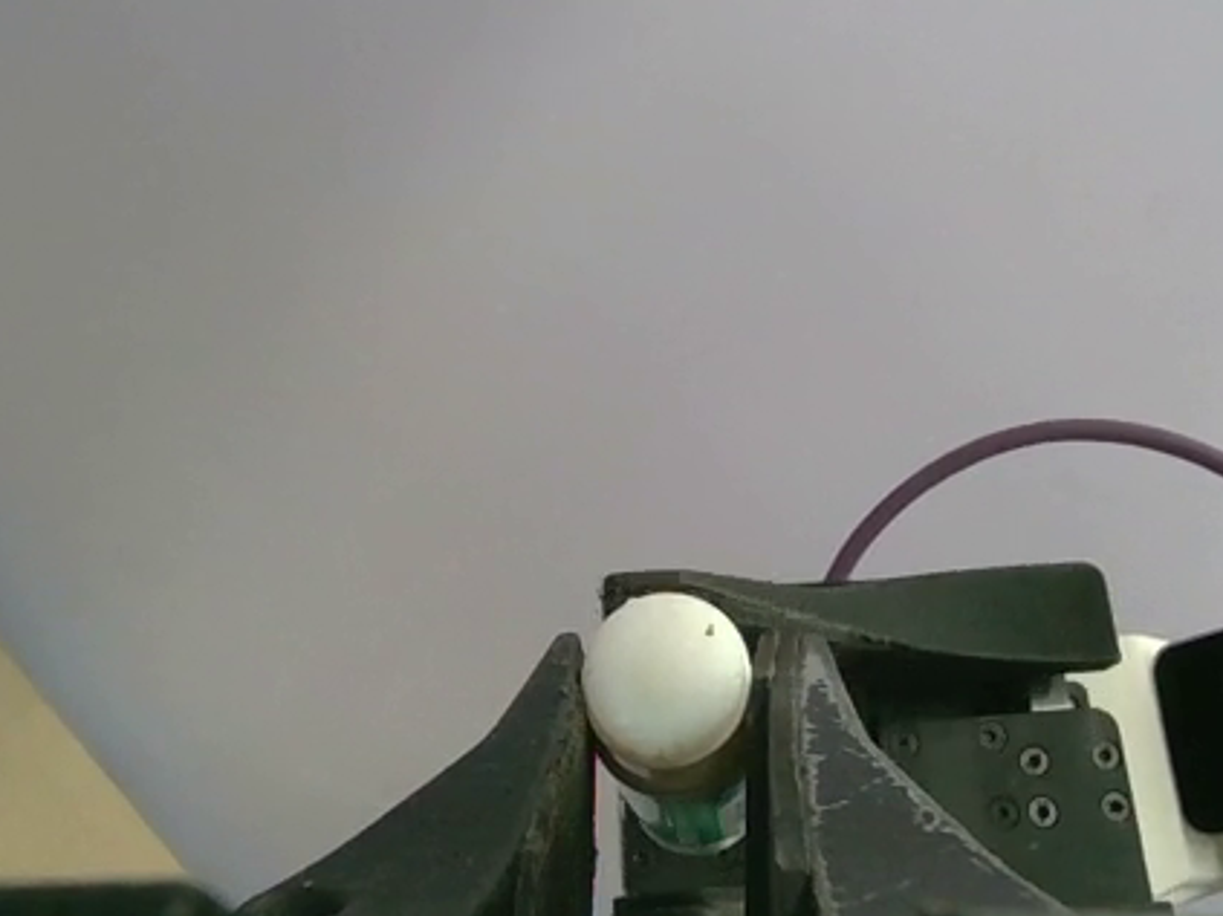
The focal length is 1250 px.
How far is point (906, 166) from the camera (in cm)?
76.3
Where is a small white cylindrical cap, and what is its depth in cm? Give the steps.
Position in the image: (669, 657)
Edges: (642, 600), (693, 762)
Apparent span = √((693 - 642)² + (762 - 600)²) = 170 px
True span ≈ 1.8 cm
Depth = focal length · true span / apparent span = 1250 · 1.8 / 170 = 13.2 cm
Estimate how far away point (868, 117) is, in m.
0.759
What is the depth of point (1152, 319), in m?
0.773
